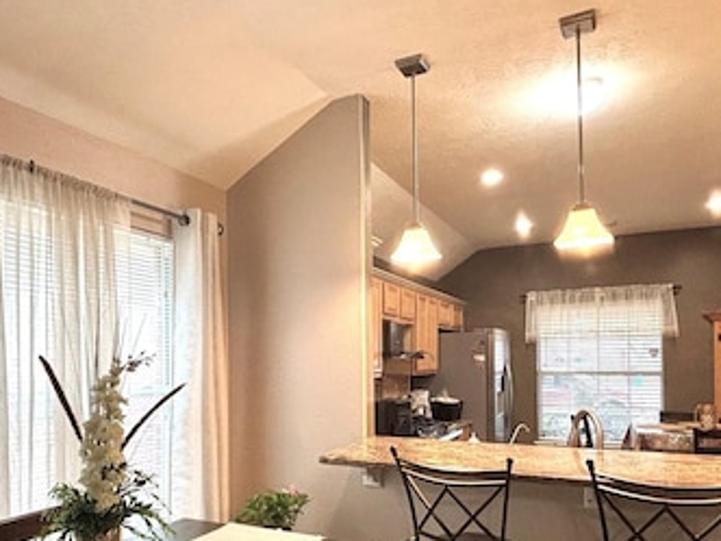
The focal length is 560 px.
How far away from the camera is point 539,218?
5420mm

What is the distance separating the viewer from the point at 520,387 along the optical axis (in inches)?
244

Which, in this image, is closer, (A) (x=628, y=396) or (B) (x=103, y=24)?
(B) (x=103, y=24)

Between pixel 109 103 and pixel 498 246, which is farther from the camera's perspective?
pixel 498 246

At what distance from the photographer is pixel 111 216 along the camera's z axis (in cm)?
263

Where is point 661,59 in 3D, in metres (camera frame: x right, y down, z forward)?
(1.35, -0.91, 2.80)

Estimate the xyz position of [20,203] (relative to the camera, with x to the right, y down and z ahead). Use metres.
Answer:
(-1.36, -0.25, 2.24)

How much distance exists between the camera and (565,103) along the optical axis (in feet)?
10.5

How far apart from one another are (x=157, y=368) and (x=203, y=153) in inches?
46.9

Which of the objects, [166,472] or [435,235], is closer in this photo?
[166,472]

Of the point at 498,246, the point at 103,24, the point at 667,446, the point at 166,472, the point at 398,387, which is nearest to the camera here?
the point at 103,24

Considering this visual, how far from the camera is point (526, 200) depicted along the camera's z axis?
16.2 ft

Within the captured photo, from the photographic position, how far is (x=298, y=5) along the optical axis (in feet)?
7.66

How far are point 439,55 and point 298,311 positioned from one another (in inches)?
55.6

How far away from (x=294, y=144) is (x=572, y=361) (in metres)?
4.21

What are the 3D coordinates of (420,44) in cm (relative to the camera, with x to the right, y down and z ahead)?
(25, -94, 263)

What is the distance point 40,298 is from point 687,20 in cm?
285

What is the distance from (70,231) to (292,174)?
1.25 meters

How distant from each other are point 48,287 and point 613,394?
17.9ft

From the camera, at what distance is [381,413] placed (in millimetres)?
4316

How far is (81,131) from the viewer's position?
2624 millimetres

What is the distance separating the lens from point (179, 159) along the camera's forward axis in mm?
3104

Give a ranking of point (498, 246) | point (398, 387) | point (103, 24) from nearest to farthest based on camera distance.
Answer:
1. point (103, 24)
2. point (398, 387)
3. point (498, 246)
